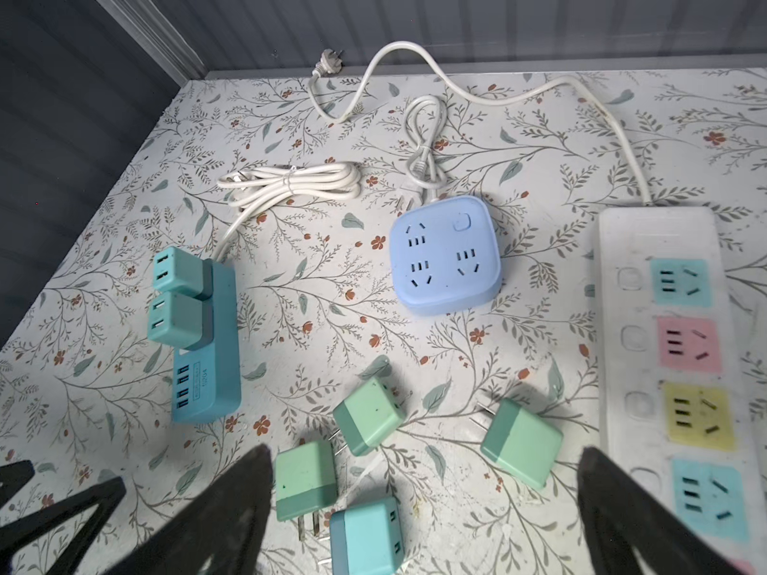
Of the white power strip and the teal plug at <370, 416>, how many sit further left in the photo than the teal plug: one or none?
None.
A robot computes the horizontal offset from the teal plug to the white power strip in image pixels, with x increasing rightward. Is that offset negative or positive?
Positive.
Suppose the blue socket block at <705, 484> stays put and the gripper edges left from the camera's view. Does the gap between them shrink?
No.
